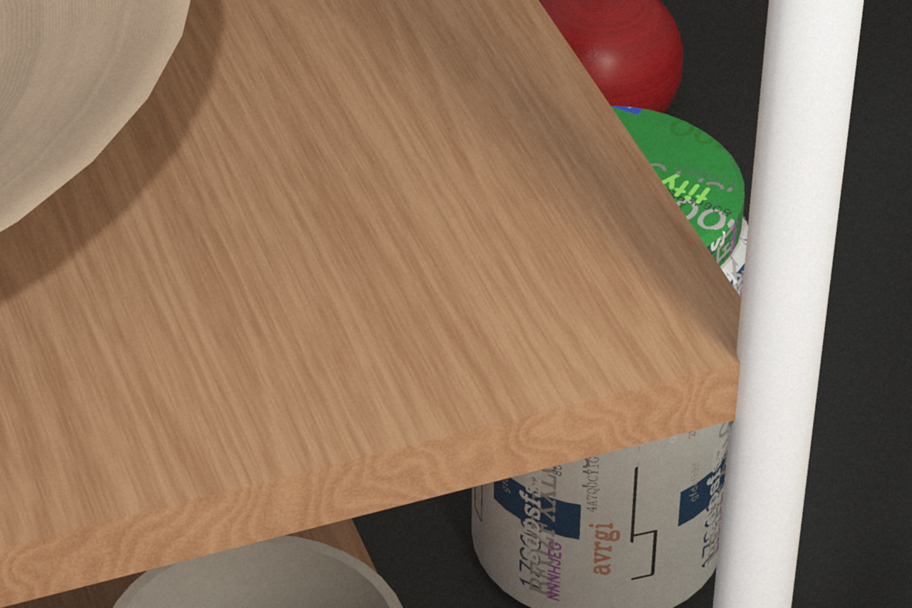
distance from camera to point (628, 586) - 31 inches
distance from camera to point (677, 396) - 18 inches
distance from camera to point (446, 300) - 19 inches
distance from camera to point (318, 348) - 18 inches
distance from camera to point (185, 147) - 20 inches
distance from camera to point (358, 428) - 18 inches
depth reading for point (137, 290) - 19 inches
